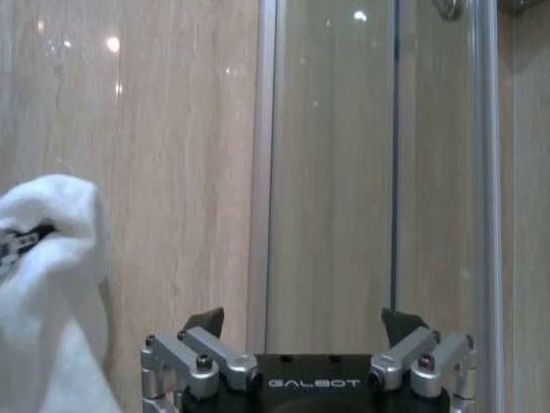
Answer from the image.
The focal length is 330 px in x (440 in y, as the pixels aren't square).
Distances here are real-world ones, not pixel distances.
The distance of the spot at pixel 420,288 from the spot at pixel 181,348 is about 26.8 cm.
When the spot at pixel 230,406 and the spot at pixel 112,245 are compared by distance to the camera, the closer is the spot at pixel 230,406.
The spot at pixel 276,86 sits 69.8 cm from the camera.
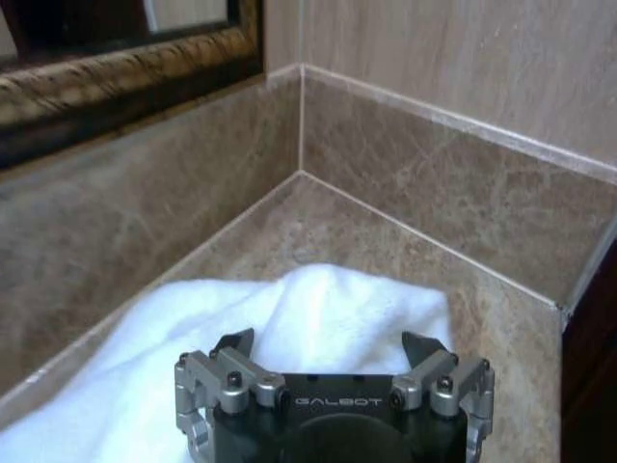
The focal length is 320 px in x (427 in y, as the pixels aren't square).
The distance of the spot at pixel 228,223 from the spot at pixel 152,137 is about 13.4 cm.
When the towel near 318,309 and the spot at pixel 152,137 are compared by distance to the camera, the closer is the towel near 318,309.
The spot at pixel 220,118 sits 34.6 cm from the camera.
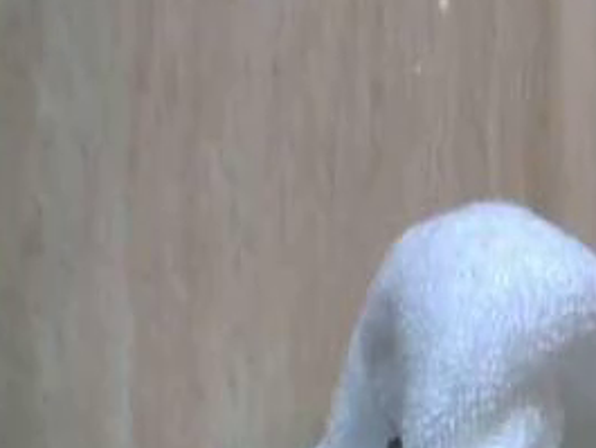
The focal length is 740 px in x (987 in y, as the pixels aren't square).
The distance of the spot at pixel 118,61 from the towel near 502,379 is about 21.9 cm.
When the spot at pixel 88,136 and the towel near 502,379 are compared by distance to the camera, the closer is the towel near 502,379.
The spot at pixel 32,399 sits 29.5 cm from the camera.
